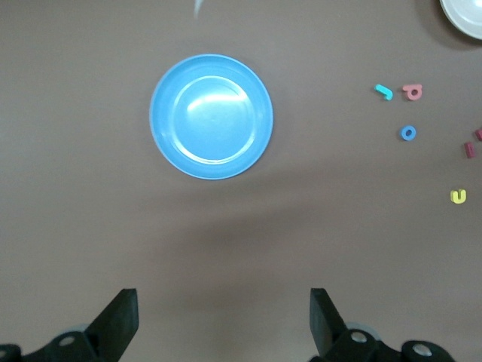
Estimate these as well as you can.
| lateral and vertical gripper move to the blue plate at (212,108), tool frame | left by 4.2 centimetres; up by 15.8 centimetres |
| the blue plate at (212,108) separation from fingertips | 37.2 centimetres |
